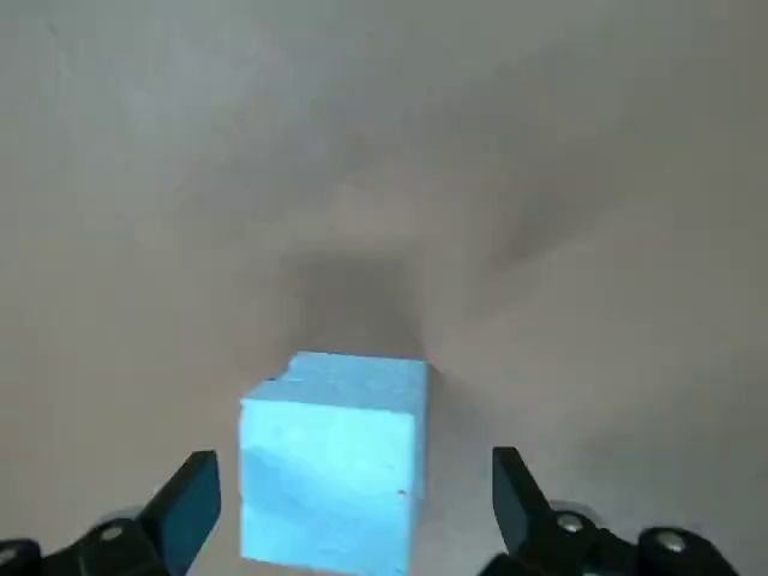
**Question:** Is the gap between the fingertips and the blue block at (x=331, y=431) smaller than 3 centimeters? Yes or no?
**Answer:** Yes.

